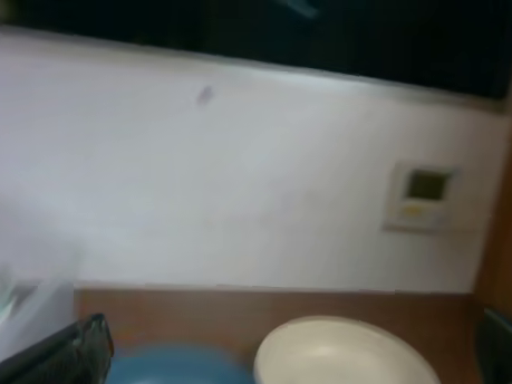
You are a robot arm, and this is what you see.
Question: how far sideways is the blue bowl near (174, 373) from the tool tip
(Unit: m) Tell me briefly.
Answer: About 0.121 m left, I think.

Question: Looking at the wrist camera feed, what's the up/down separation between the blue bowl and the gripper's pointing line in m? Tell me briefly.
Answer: 0.262 m down in the wrist view.

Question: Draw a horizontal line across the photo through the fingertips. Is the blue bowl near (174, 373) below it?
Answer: Yes.

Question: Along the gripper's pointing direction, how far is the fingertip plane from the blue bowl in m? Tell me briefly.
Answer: Roughly 0.204 m.

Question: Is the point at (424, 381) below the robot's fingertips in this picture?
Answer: Yes.

